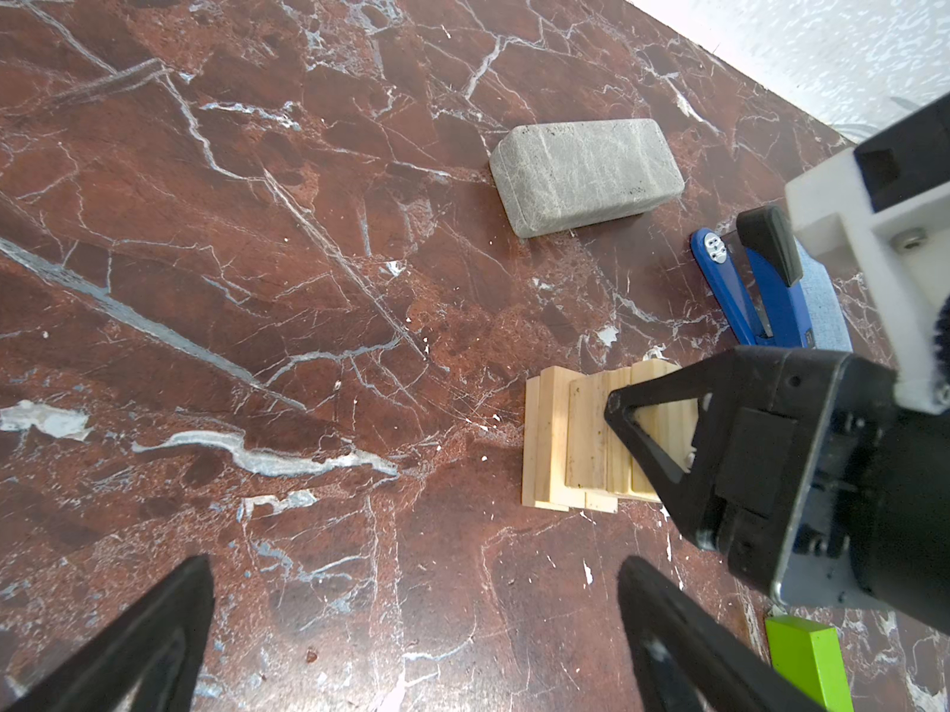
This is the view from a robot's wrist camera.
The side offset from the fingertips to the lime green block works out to 0.268 m right.
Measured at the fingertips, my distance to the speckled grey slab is 0.280 m.
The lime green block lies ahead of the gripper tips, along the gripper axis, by 0.091 m.
